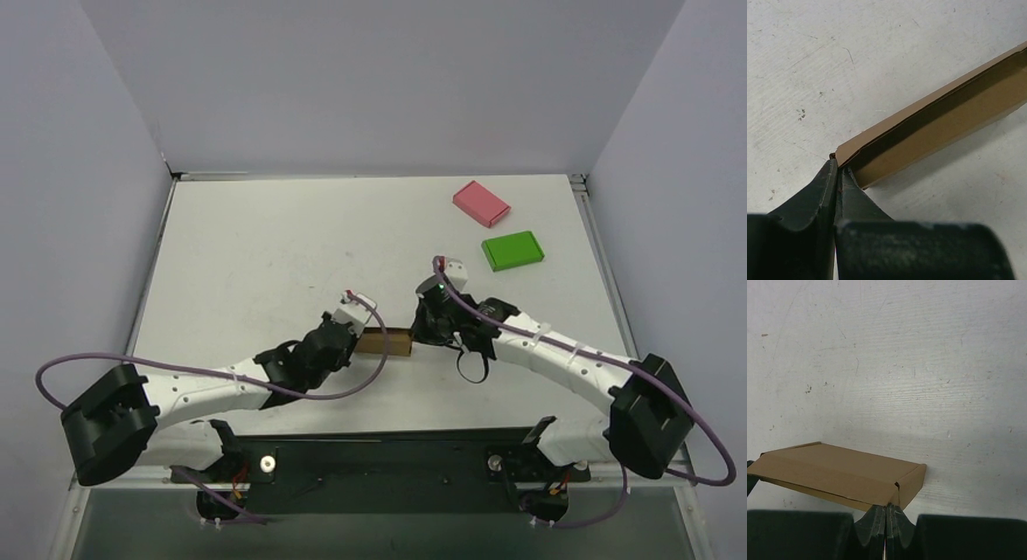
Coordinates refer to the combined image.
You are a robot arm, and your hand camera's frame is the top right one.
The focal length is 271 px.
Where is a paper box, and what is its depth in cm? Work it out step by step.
Pixel: (952, 117)
Edge pixels: (949, 84), (975, 130)
Apparent size = sqrt((975 - 949)^2 + (130 - 84)^2) = 53 px
Actual size ≈ 3.0 cm
Depth = focal length * actual size / apparent size = 271 * 3.0 / 53 = 15.3 cm
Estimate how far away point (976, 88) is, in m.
0.145
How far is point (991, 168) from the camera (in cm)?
21.2
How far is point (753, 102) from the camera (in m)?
0.265
